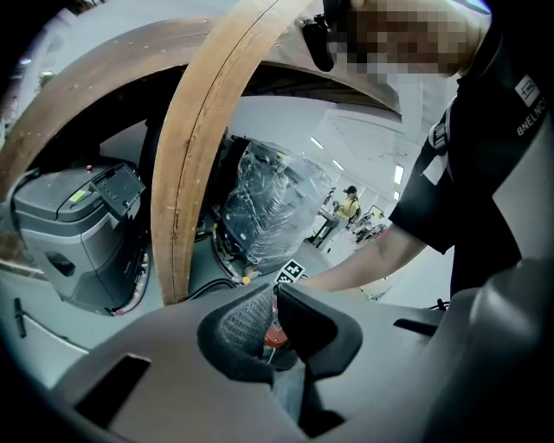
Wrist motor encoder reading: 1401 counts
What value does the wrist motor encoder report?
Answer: 1401 counts
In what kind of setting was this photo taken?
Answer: It was taken indoors, in a brightly lit room resembling a workshop or laboratory.
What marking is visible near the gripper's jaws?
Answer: There is a small square marker with a black-and-white pattern.
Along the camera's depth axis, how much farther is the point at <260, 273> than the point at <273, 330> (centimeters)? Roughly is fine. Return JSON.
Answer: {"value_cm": 75}
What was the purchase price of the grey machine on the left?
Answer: The price of the machine cannot be determined from the photo.
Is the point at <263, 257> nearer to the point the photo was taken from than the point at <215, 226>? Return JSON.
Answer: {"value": true}
